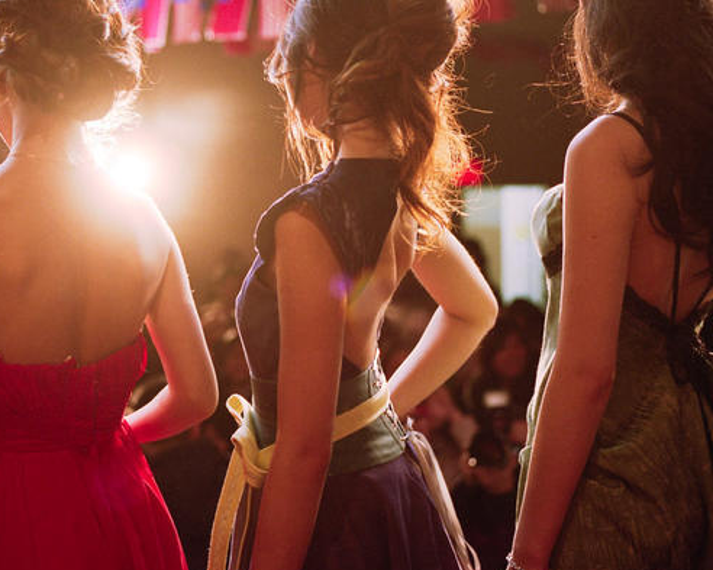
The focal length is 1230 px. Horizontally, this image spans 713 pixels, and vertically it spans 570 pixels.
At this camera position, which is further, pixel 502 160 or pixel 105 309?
pixel 502 160

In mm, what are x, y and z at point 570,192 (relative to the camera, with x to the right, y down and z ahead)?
(271, -118, 1580)

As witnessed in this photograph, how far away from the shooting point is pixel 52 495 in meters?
1.68

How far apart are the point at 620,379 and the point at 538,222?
9.7 inches

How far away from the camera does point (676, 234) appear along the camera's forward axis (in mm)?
1581

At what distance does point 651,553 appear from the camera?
1.58 meters

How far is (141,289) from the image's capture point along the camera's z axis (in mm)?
1765

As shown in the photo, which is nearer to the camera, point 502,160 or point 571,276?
point 571,276

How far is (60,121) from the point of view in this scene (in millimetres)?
1745

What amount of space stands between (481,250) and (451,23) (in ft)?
9.93

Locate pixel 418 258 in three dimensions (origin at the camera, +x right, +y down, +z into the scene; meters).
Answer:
(0.09, -0.04, 1.89)

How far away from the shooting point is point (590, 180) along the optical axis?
156cm

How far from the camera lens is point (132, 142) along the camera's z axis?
5131mm

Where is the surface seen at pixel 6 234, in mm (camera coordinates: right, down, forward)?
(-473, -69, 1646)

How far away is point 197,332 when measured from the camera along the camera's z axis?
1.87m

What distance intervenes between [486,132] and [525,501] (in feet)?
11.9

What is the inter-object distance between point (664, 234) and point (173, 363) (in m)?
0.74

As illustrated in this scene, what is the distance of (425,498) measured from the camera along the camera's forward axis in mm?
1705

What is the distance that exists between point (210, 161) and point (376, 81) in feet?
11.9

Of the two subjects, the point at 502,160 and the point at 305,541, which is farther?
the point at 502,160

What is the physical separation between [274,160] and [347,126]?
356 cm

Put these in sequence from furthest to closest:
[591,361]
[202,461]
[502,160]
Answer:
[502,160]
[202,461]
[591,361]

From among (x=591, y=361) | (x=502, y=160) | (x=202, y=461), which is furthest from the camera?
(x=502, y=160)
